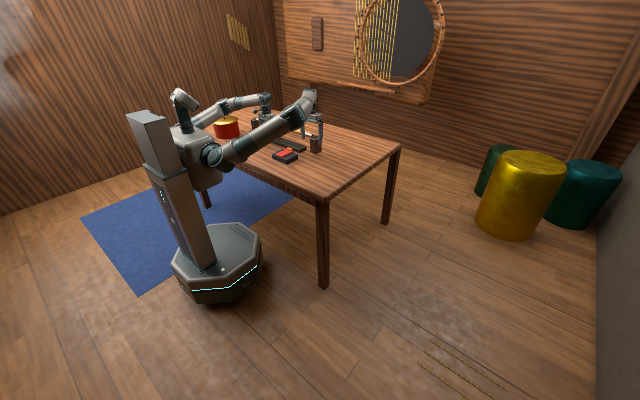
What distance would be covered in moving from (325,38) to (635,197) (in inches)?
118.63

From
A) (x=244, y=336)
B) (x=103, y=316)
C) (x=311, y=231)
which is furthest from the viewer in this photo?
(x=311, y=231)

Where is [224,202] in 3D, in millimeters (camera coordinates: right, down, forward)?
(-964, 25, 2707)

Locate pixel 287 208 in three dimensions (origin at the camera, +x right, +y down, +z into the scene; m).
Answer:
(-0.316, 0.083, 2.611)

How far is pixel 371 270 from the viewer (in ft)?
6.467

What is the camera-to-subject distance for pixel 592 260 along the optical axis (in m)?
2.006

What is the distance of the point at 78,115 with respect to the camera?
2755 millimetres

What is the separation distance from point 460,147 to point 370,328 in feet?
8.251

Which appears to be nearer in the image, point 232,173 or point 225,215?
point 225,215

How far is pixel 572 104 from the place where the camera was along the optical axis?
7.898 feet

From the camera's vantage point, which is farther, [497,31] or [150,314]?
[497,31]

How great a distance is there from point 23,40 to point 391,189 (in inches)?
133.29

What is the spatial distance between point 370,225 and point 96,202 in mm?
2782

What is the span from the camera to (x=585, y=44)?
219.7 centimetres

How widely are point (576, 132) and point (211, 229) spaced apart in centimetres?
331.7

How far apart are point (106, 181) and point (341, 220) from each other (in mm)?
2778

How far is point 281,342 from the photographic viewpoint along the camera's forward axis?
1.556 metres

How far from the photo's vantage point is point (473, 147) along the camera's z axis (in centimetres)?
310.0

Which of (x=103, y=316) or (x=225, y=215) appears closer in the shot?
(x=103, y=316)

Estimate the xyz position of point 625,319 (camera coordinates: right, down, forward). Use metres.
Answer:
(1.544, 0.604, 1.356)

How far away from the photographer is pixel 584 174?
2066mm

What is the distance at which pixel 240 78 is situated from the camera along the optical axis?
3992mm

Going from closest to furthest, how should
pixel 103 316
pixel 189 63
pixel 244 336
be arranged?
pixel 244 336
pixel 103 316
pixel 189 63
